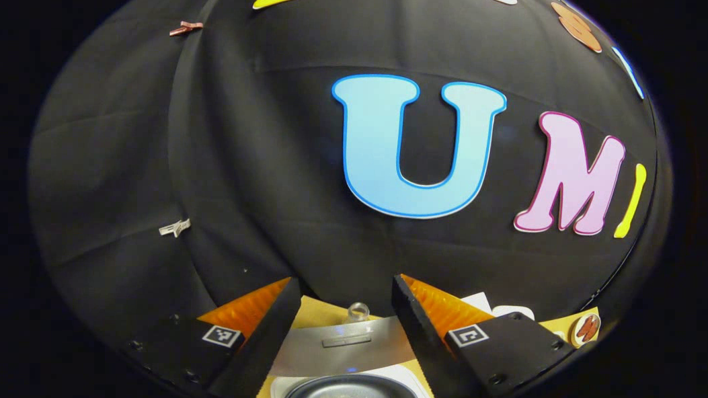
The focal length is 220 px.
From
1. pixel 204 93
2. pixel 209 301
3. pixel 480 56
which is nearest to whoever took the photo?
pixel 480 56

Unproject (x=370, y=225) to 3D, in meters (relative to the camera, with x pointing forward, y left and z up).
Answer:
(0.440, -0.035, -0.062)

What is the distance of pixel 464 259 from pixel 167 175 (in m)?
0.807

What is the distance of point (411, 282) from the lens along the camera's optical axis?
14.6 centimetres

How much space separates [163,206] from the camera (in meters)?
0.436

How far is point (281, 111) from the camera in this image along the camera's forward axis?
1.324ft

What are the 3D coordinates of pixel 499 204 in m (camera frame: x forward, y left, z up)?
(0.366, -0.296, -0.015)

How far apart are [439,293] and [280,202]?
414 millimetres

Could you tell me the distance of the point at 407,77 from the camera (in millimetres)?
327

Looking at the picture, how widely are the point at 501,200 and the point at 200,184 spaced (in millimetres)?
737

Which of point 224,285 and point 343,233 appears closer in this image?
point 343,233

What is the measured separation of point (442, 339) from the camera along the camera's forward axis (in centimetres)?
7.5

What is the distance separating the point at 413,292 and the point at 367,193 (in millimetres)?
300

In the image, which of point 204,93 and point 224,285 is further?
point 224,285

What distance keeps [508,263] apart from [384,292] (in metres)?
0.320

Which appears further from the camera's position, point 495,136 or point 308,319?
point 308,319

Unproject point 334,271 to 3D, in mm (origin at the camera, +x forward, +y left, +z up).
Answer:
(500, 46, -204)

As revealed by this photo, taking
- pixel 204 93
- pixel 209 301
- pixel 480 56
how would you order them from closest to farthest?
pixel 480 56 < pixel 204 93 < pixel 209 301

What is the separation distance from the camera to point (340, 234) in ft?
1.516

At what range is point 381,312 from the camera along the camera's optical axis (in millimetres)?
518

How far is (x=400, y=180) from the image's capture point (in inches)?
15.67

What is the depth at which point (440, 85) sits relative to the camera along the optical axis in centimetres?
31.7

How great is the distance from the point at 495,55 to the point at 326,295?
0.764 meters
